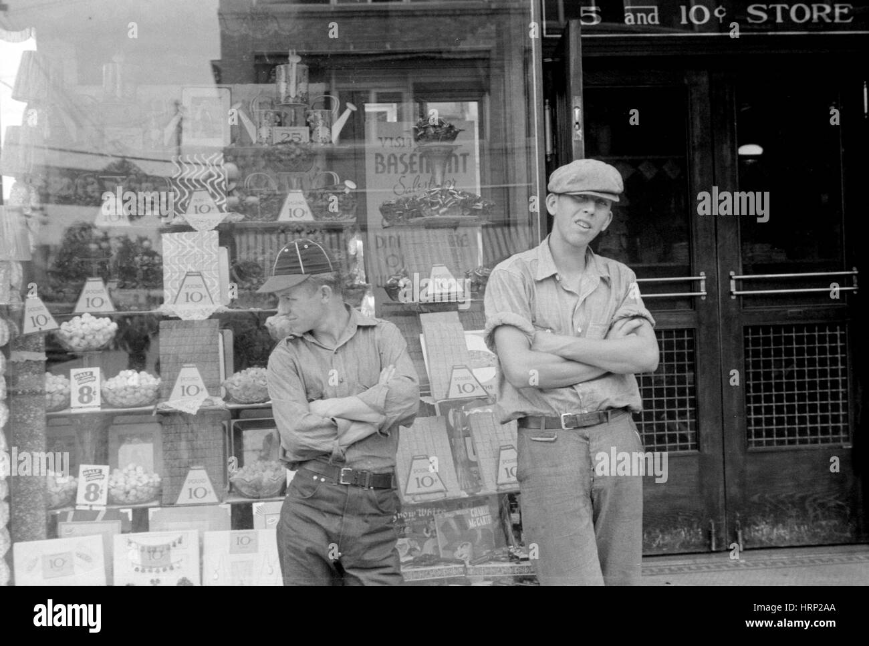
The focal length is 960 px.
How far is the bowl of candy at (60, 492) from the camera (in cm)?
441.0
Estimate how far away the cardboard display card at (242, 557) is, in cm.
444.5
